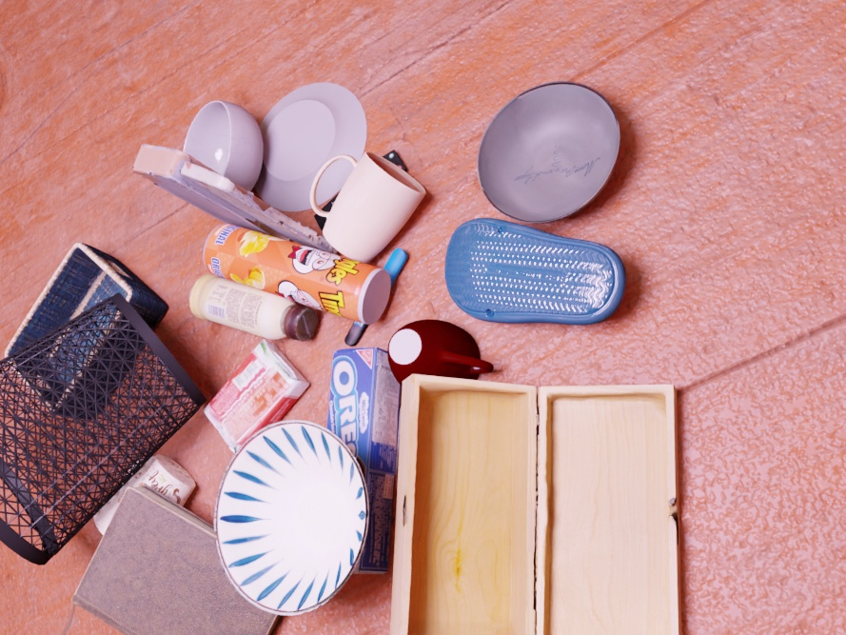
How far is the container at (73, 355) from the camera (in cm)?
113.6
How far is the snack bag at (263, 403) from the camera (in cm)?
99.8
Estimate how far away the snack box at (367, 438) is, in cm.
90.1
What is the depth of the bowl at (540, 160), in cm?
88.5
